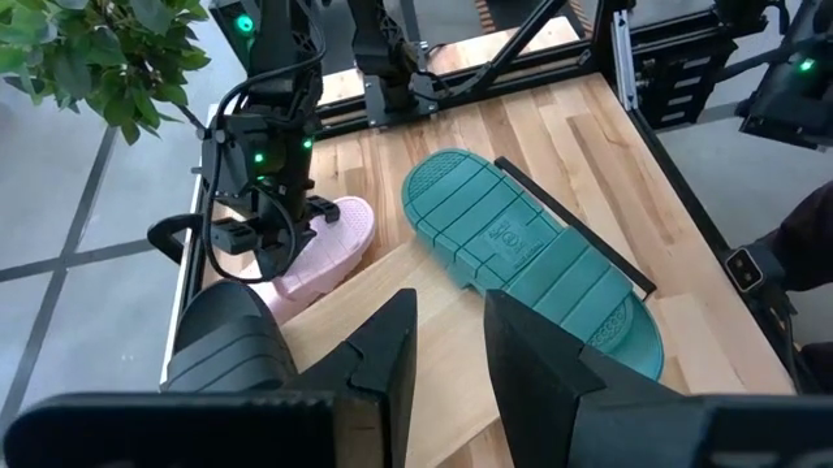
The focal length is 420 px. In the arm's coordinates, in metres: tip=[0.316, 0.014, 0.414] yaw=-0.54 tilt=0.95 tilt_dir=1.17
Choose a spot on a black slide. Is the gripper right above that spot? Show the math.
Black slide: at (223, 351)
Going straight down, the gripper lands at: (504, 467)
Gap right in the picture ≈ -0.208 m
Gap up in the picture ≈ 0.064 m
Picture right, in the arm's axes = (cos(yaw), sin(yaw)) = (cos(-0.54), sin(-0.54)) = (0.858, -0.514)
Picture up, in the arm's axes = (-sin(yaw), cos(yaw)) = (0.514, 0.858)
Move = gap right × picture right + gap up × picture up = -0.208 × (0.858, -0.514) + 0.064 × (0.514, 0.858) = (-0.146, 0.162) m
New position = tip + move = (0.316, 0.014) + (-0.146, 0.162) = (0.170, 0.176) m
Distance to move = √((-0.146)² + 0.162²) = 0.218 m
Lined up (within 0.02 m)? 0.218 ≥ 0.02, so no
